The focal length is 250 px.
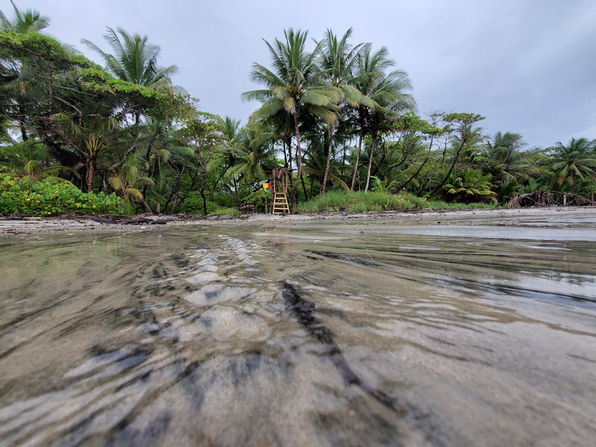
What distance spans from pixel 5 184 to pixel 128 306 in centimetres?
1096

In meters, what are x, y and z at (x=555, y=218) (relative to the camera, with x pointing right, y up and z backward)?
(4.92, 0.10, -4.82)

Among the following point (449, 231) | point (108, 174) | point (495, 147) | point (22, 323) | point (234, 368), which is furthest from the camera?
point (495, 147)

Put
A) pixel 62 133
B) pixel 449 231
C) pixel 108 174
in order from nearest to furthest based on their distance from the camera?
pixel 449 231 → pixel 62 133 → pixel 108 174

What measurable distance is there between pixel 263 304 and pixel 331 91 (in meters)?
13.5

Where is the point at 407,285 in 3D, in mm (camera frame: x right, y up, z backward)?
(438, -249, -1008)

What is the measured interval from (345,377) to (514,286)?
860 mm

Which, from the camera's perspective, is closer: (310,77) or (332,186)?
(310,77)

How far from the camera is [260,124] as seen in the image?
1477 centimetres

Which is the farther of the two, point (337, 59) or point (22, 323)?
point (337, 59)

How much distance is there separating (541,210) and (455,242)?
9039 millimetres

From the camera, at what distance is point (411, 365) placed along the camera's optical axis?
50cm

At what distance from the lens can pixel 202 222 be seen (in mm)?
8961

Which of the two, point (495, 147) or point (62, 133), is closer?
point (62, 133)

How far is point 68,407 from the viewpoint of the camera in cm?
42

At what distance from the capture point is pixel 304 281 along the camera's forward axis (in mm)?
1135

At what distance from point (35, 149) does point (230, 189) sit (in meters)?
12.3

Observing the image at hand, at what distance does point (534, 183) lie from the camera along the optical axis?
19.9 metres

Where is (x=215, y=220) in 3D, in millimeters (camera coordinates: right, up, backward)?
(-3348, 109, -10211)

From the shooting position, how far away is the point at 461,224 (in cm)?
443

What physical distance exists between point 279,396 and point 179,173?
2059 centimetres

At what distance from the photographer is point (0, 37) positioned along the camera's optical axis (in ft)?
27.5

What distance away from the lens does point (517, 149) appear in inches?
816
